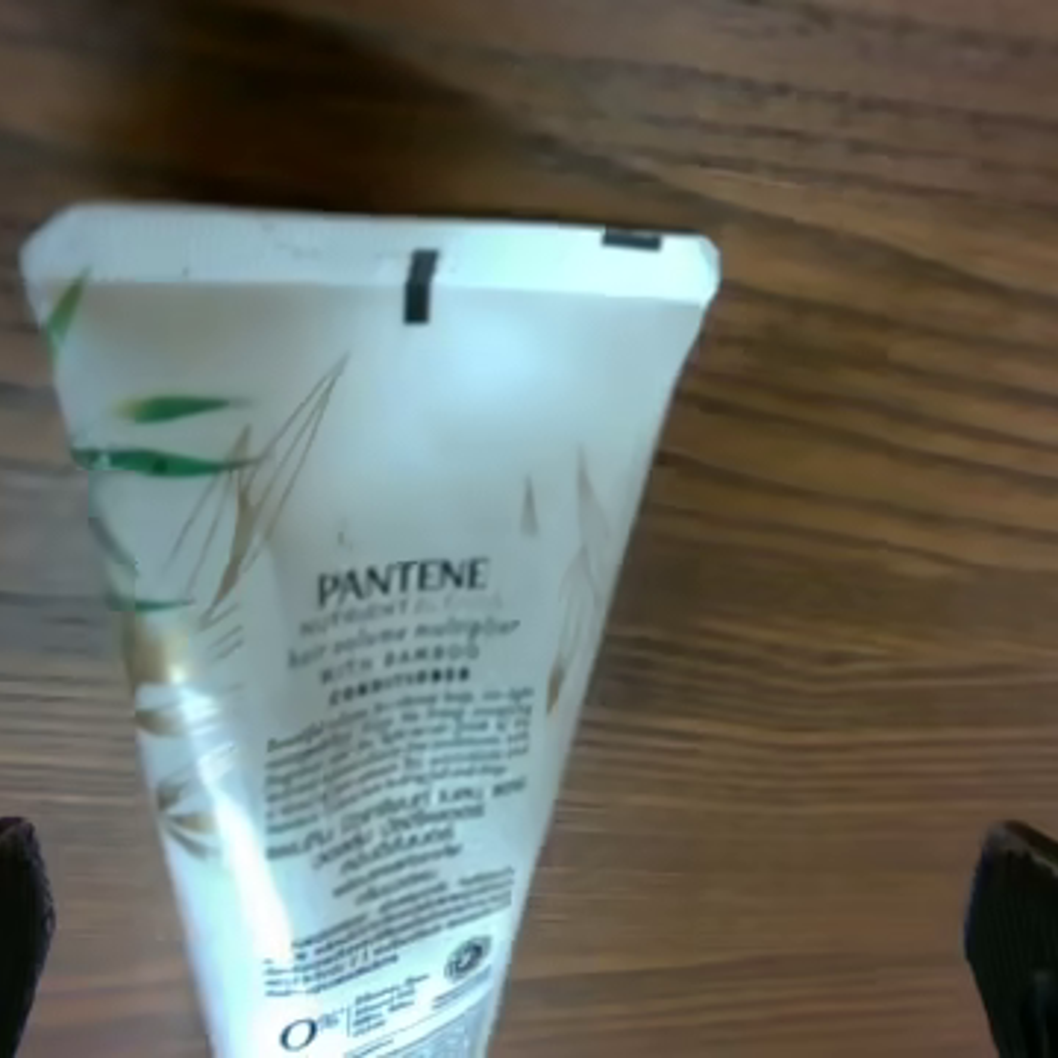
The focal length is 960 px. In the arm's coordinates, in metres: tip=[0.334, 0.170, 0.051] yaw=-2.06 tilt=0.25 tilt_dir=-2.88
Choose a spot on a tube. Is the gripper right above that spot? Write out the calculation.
Tube: at (365, 589)
Spot straight below the gripper: (462, 667)
Error right in the image ≈ -0.011 m
Error up in the image ≈ 0.014 m
Image right, in the arm's axes = (cos(yaw), sin(yaw)) = (cos(-2.06), sin(-2.06)) = (-0.470, -0.883)
Image up, in the arm's axes = (-sin(yaw), cos(yaw)) = (0.883, -0.470)
Move = error right * image right + error up * image up = -0.011 * (-0.470, -0.883) + 0.014 * (0.883, -0.470) = (0.018, 0.003) m
Target = tip + move = (0.334, 0.170) + (0.018, 0.003) = (0.352, 0.173) m
Length of the move = sqrt(0.018^2 + 0.003^2) = 0.018 m
Lined up (within 0.02 m)? 0.018 < 0.02, so yes
